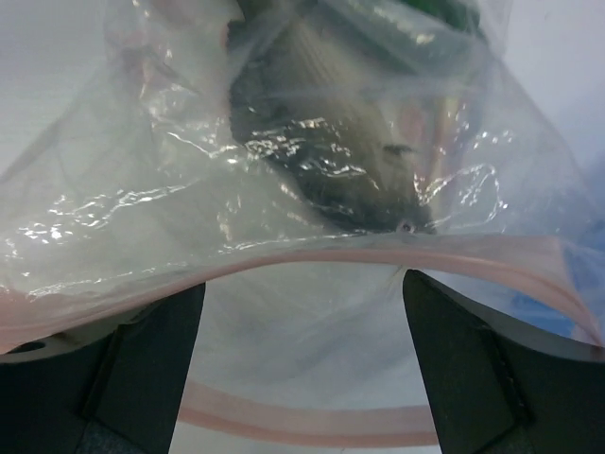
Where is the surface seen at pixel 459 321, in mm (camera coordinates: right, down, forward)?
(40, 24, 96)

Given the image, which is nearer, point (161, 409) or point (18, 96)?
point (161, 409)

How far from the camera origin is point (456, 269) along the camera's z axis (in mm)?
239

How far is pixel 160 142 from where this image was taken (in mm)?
177

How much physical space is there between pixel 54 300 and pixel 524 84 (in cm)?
35.6

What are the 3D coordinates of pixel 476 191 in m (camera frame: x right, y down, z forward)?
(0.123, -0.028, 0.265)

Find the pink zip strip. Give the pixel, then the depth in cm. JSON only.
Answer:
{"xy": [312, 255], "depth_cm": 20.2}

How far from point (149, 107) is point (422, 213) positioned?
0.167m

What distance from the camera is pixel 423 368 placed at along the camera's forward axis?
12.6 cm

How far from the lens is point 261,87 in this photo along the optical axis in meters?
0.196

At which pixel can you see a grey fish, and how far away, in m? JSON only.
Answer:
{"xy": [321, 151], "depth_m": 0.208}

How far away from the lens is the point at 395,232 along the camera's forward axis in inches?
8.92

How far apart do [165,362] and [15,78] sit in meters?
0.147

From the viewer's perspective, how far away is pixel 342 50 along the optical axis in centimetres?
21.4

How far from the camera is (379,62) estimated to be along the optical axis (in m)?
0.226

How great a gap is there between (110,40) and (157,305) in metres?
0.147

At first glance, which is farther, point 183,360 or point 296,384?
point 296,384

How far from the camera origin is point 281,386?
18.3cm

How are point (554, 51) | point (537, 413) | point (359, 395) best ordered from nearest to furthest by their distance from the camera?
1. point (537, 413)
2. point (359, 395)
3. point (554, 51)
